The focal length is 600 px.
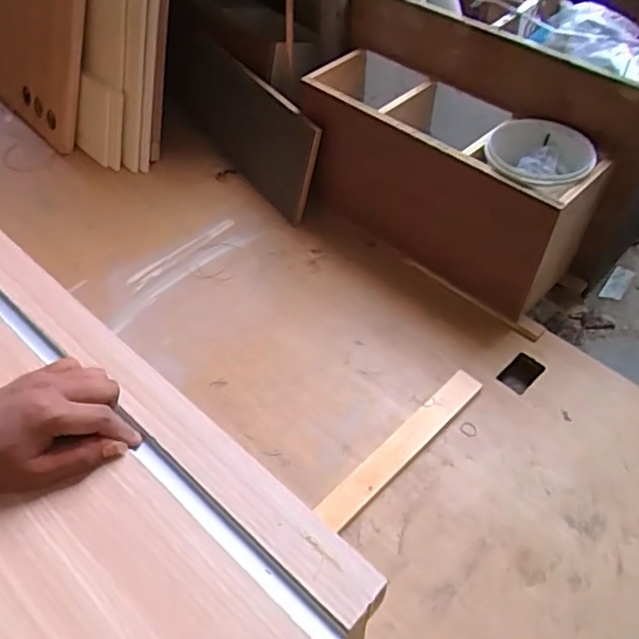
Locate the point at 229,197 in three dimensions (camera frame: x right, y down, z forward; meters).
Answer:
(-0.245, -0.333, 1.628)

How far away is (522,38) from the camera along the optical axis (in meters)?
1.148

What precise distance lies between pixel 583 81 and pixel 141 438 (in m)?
1.041

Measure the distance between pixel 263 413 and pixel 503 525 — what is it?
0.505 m

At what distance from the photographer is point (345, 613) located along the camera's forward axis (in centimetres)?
37.8

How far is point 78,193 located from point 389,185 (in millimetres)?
867

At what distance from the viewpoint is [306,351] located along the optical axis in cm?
130.9

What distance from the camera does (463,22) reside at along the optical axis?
1181 millimetres

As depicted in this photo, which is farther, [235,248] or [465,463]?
[235,248]

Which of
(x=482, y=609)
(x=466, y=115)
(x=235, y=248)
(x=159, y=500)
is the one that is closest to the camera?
(x=159, y=500)

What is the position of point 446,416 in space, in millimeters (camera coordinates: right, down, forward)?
(255, 193, 1195)

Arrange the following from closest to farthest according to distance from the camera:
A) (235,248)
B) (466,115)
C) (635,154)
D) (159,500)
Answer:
(159,500) → (635,154) → (466,115) → (235,248)

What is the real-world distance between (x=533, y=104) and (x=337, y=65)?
436 mm

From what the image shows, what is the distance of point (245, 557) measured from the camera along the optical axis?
1.337ft

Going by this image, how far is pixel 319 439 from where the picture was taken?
1.187 metres

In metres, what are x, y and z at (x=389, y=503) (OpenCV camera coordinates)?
(0.130, 0.341, 1.104)

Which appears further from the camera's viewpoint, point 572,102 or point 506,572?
point 572,102

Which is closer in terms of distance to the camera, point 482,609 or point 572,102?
point 482,609

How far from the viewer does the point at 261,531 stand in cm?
41.6

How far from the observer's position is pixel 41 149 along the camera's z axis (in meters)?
1.786

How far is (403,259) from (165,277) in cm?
58.5

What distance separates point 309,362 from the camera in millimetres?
1295

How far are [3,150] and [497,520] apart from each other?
5.447 ft
